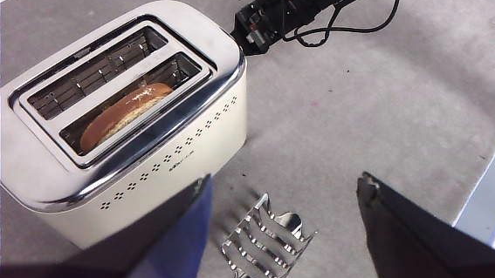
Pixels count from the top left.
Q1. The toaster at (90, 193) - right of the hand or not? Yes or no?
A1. no

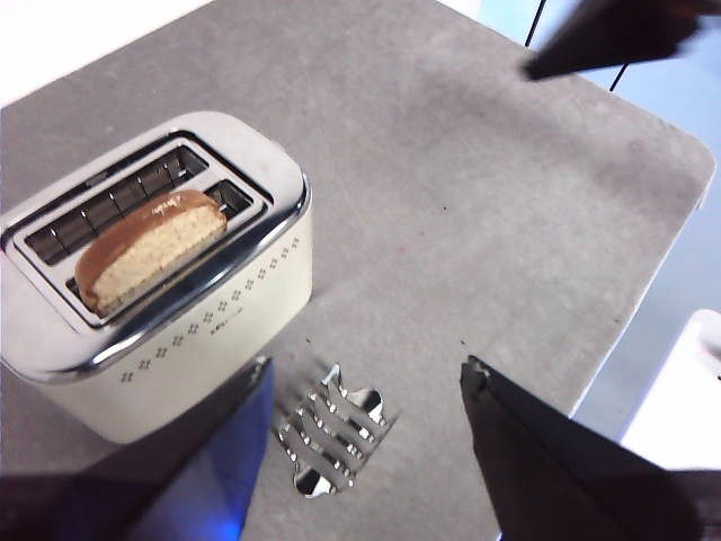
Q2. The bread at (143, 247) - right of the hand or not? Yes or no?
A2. no

